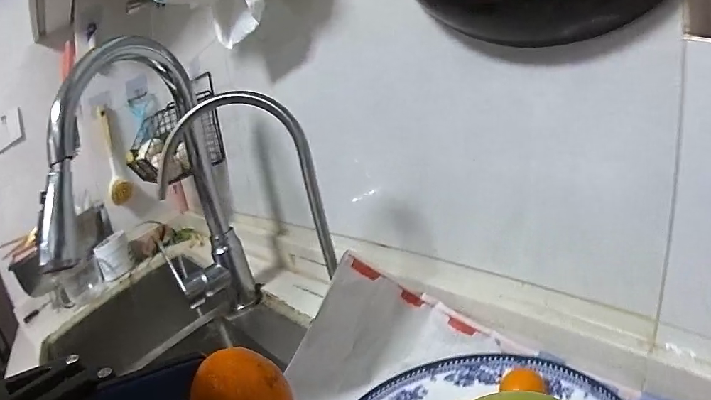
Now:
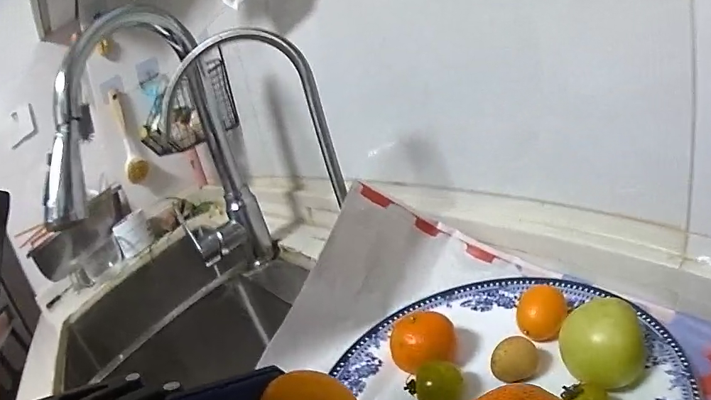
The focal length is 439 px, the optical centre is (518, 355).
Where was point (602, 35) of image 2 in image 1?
[592, 131]
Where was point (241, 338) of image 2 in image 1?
hidden
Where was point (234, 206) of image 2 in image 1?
[219, 250]
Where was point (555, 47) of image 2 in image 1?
[545, 138]
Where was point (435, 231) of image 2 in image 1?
[419, 301]
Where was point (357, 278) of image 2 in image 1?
[345, 345]
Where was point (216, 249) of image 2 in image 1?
[201, 292]
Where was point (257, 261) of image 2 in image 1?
[240, 305]
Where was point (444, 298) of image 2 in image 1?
[428, 371]
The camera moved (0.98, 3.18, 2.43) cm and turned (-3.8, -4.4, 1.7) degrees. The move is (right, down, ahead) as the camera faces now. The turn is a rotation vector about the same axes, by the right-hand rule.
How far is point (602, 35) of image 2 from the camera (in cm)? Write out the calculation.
Match in image 1: (592, 131)
Lens distortion: too large to triangulate
Estimated depth ≈ 19.9 cm
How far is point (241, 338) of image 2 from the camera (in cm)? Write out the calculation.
Match in image 1: hidden, so can't triangulate
Estimated depth ≈ 37.5 cm
